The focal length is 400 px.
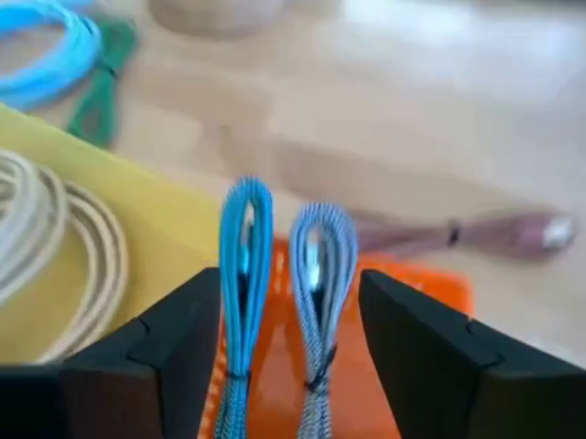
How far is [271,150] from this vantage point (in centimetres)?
30.7

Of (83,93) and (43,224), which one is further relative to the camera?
(83,93)

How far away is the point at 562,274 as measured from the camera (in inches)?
10.53

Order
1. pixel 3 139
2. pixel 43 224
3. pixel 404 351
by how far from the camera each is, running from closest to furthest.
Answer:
pixel 404 351
pixel 43 224
pixel 3 139

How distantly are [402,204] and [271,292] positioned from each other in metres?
0.14

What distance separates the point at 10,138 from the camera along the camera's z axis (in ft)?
0.81

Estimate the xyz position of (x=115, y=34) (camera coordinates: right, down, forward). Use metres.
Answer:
(-0.165, -0.172, 0.356)

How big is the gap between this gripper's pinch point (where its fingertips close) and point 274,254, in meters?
0.09

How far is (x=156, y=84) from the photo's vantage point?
337 mm

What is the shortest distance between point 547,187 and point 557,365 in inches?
10.96

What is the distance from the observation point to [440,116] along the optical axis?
1.083ft

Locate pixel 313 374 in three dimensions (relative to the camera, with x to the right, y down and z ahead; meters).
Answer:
(0.009, 0.070, 0.181)

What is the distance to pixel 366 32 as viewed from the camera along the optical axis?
1.242 ft

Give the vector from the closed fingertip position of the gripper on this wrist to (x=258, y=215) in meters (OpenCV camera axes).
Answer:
(-0.018, -0.020, 0.075)

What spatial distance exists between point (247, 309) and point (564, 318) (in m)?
0.20

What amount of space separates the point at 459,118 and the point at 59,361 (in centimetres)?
32.7

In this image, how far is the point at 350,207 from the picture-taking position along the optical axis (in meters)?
0.28

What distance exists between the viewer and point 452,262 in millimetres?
268

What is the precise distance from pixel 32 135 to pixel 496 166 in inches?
12.60

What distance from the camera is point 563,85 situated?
35.1 centimetres

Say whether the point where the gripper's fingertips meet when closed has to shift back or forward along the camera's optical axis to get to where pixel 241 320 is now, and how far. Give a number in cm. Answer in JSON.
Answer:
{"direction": "forward", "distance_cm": 7.2}

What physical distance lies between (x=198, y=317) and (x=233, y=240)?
10.5 cm

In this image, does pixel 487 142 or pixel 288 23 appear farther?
pixel 288 23

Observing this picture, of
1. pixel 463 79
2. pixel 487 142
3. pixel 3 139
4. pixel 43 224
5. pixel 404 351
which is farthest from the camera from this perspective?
pixel 463 79

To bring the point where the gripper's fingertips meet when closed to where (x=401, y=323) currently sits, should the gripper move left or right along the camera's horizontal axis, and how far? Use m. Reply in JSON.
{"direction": "right", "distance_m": 0.021}

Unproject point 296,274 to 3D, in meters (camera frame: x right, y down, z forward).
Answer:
(0.001, 0.026, 0.187)
